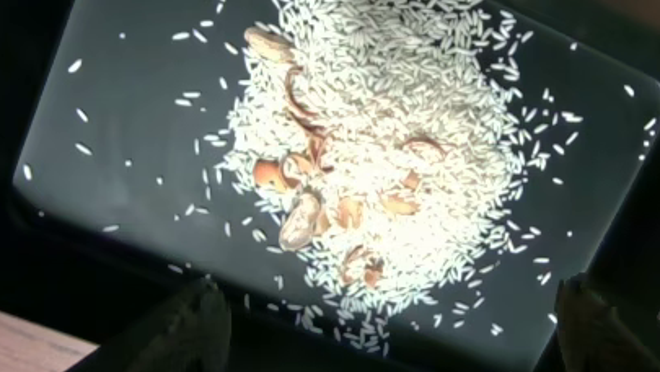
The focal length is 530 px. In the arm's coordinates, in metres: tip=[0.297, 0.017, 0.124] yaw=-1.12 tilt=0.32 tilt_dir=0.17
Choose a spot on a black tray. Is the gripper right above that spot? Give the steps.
Black tray: pixel (77, 286)
Spot straight below the gripper: (357, 153)
Gap right in the picture ≈ -0.114 m
Gap up in the picture ≈ -0.052 m
Picture right, in the arm's axes = (cos(yaw), sin(yaw)) = (cos(-1.12), sin(-1.12)) = (0.436, -0.900)
Picture up, in the arm's axes = (-sin(yaw), cos(yaw)) = (0.900, 0.436)
Move = gap right × picture right + gap up × picture up = -0.114 × (0.436, -0.900) + (-0.052) × (0.900, 0.436) = (-0.097, 0.080) m
New position = tip + move = (0.297, 0.017) + (-0.097, 0.080) = (0.200, 0.097) m
Distance to move = √((-0.097)² + 0.080²) = 0.126 m
Lined up (within 0.02 m)? 0.126 ≥ 0.02, so no
